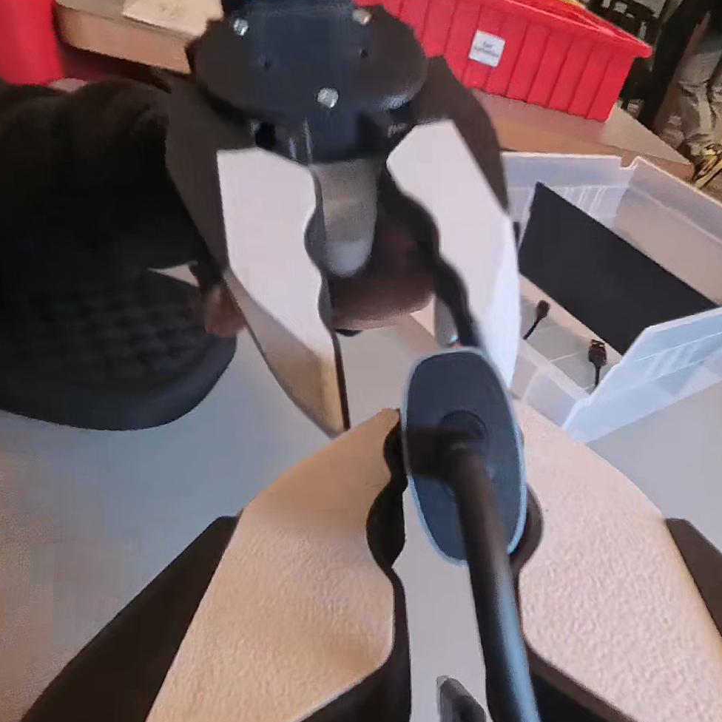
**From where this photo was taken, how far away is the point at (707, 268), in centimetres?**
Around 51 cm

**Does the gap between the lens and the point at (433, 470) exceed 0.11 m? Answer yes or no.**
No

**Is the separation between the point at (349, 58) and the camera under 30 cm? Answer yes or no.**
Yes

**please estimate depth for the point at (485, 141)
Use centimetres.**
Around 20 cm

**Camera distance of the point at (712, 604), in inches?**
Around 3 in

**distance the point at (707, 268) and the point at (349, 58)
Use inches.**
Around 17 in

